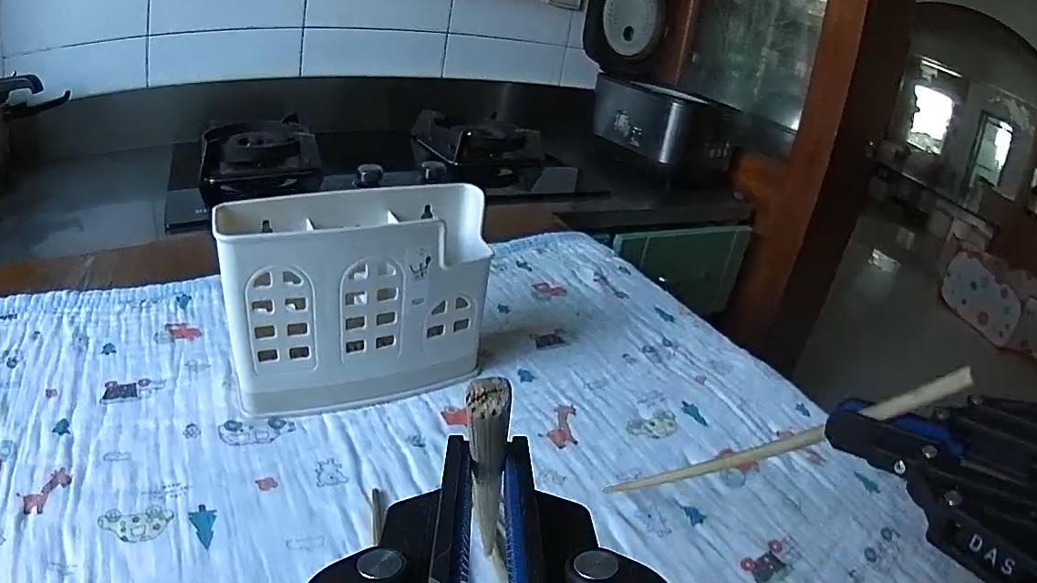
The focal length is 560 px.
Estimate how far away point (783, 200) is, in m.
1.075
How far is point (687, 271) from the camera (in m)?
1.063
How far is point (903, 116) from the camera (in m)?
3.862
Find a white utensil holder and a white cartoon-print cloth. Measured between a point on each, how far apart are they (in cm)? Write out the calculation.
White utensil holder: pixel (354, 296), depth ≈ 36.2 cm
White cartoon-print cloth: pixel (85, 477), depth ≈ 29.3 cm
Offset across the image ≈ 21.8 cm
Depth offset = 36.2 - 29.3 = 6.9 cm
Total distance = sqrt(offset across the image^2 + depth offset^2) = sqrt(21.8^2 + 6.9^2) = 22.9 cm
